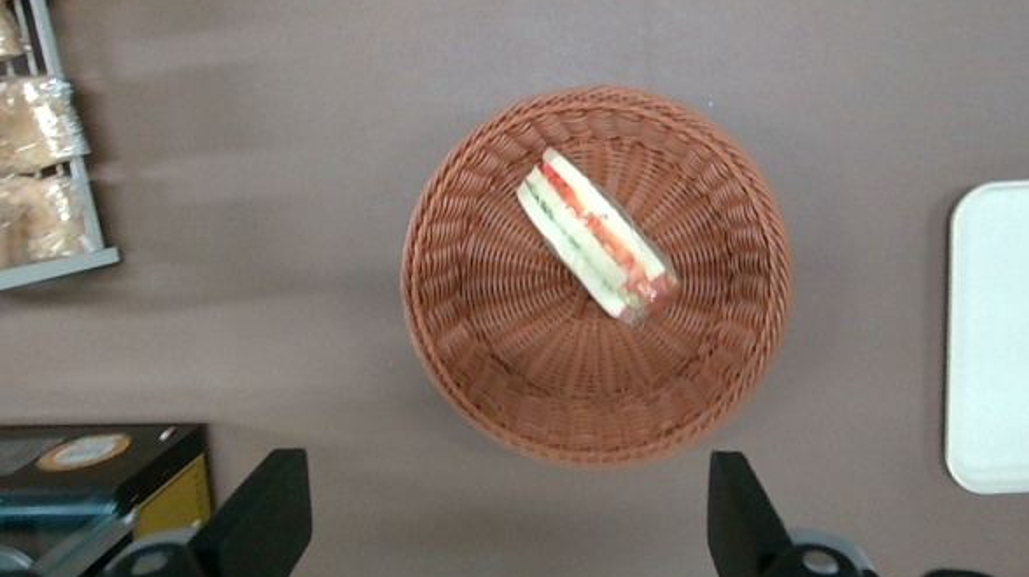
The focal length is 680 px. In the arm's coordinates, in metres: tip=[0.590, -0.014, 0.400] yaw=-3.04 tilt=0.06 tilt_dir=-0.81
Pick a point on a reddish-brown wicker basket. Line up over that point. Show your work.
Reddish-brown wicker basket: at (566, 383)
Where the gripper would land: (566, 249)
Offset right in the picture: about 0.000 m
Offset up in the picture: about -0.112 m
Picture right, in the arm's axes = (cos(yaw), sin(yaw)) = (cos(-3.04), sin(-3.04)) = (-0.995, -0.101)
Picture up, in the arm's axes = (-sin(yaw), cos(yaw)) = (0.101, -0.995)
Move = offset right * picture right + offset up * picture up = 0.000 * (-0.995, -0.101) + (-0.112) * (0.101, -0.995) = (-0.011, 0.111) m
Goal = tip + move = (0.590, -0.014) + (-0.011, 0.111) = (0.579, 0.097) m
Distance to move = sqrt((-0.011)^2 + 0.111^2) = 0.112 m
Lined up before moving (within 0.02 m)? 0.112 >= 0.02, so no
